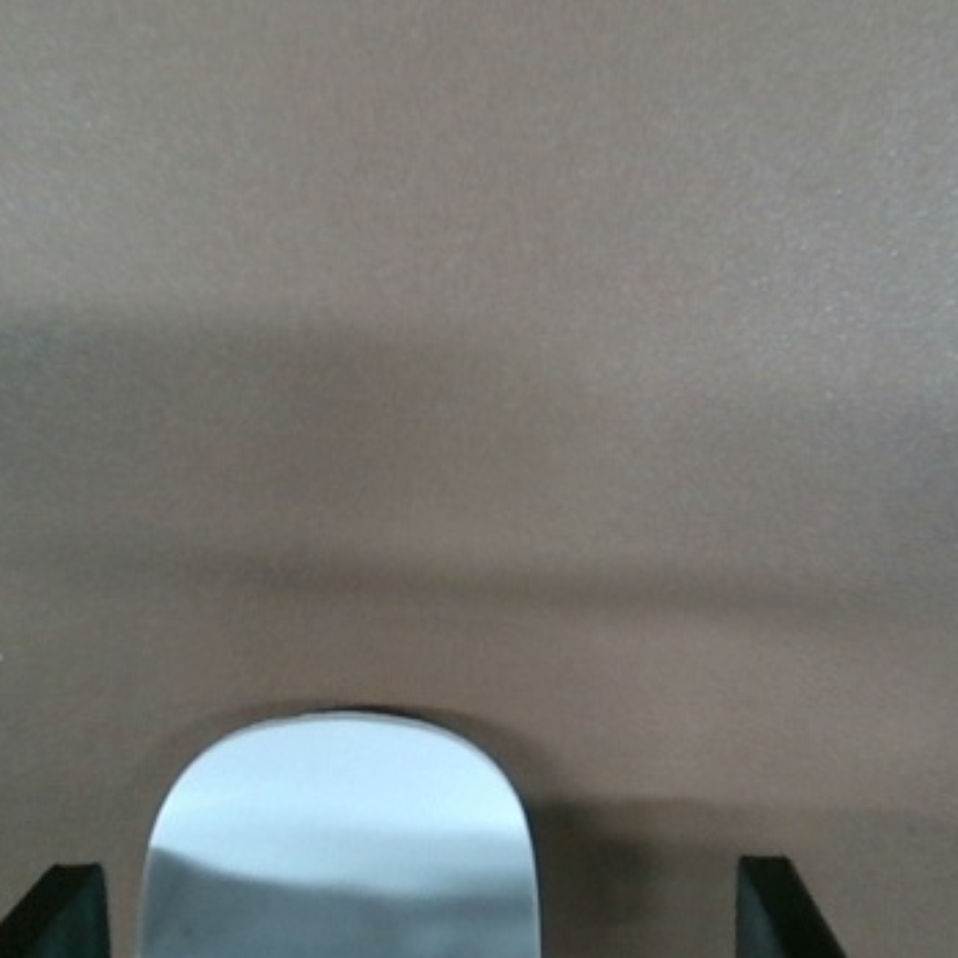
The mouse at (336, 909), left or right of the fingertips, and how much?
0.012 meters to the left
